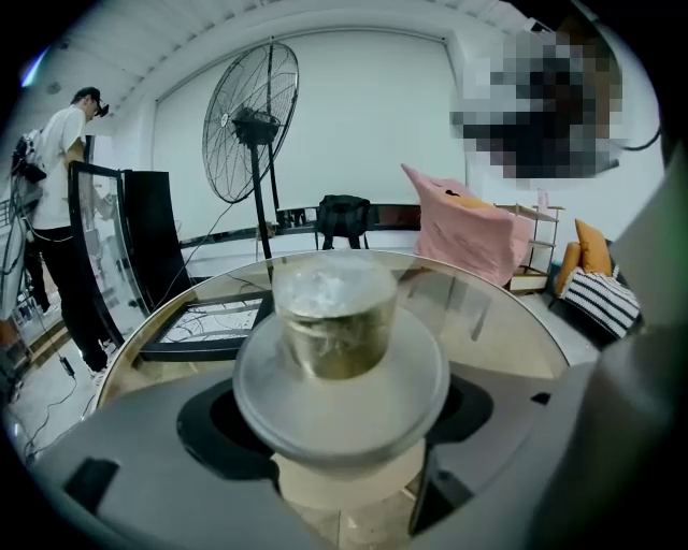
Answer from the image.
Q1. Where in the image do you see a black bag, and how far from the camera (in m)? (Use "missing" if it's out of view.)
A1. (342, 219), 1.139 m

